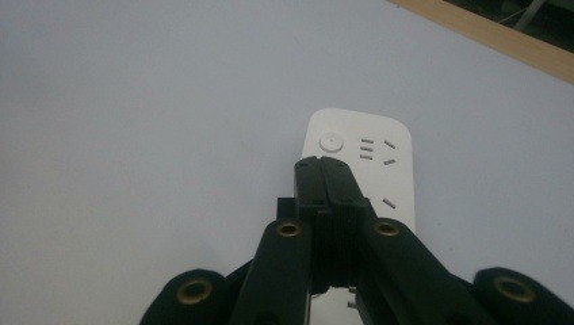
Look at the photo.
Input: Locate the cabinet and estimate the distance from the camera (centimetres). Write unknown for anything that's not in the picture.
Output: unknown
Input: Give a pixel on a round button, and its distance along the optical axis in centimetres. Write unknown for anything that's not in the picture.
Output: column 330, row 141, 18.1 centimeters
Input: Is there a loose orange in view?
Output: No.
